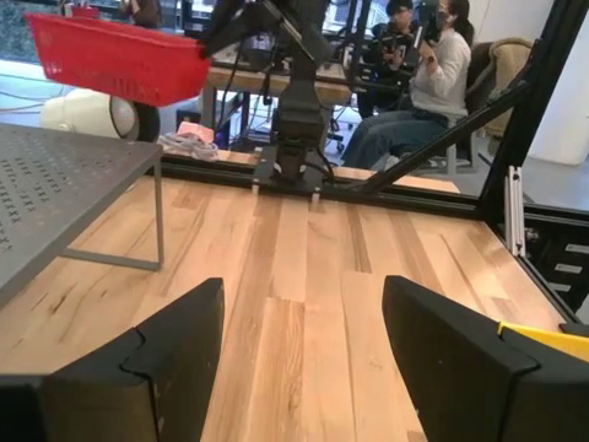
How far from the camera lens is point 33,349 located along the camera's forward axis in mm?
341

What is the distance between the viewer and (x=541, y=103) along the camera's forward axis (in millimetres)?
625

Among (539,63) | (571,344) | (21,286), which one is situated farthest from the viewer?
(539,63)

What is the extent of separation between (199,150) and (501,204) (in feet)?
1.79

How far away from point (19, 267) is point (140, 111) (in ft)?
1.51

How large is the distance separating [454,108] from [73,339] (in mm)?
2200

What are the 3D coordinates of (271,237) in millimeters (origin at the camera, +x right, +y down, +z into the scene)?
(-34, 24, 577)

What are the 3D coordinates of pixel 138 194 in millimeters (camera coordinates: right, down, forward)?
(-258, -43, 640)

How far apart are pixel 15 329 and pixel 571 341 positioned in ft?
1.70

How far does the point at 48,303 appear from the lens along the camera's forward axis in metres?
0.39

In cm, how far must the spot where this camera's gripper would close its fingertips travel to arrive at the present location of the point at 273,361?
28.7

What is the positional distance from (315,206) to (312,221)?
5.6 centimetres

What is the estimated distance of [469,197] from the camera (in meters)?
0.75

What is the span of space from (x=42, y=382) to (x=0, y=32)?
538.9cm

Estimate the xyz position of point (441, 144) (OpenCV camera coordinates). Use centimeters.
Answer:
(24.0, -12.6, 66.8)

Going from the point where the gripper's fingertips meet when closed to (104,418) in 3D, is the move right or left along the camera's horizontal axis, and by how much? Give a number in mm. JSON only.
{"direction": "left", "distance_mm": 25}

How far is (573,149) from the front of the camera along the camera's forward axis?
376.1cm

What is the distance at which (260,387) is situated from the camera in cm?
34.3

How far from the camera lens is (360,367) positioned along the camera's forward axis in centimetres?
38.1

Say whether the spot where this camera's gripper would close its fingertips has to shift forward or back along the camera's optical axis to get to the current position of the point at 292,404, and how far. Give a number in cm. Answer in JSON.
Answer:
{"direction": "forward", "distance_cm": 22.3}

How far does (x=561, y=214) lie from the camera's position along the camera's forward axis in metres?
0.75

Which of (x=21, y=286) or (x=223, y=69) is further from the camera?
(x=223, y=69)

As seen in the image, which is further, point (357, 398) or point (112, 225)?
point (112, 225)

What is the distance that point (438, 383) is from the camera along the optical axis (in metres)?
0.08

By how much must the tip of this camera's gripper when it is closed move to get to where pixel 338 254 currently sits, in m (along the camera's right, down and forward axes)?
(0.056, 0.027, 0.451)

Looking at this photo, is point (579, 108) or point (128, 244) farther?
point (579, 108)

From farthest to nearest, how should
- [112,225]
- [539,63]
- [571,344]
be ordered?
1. [539,63]
2. [112,225]
3. [571,344]
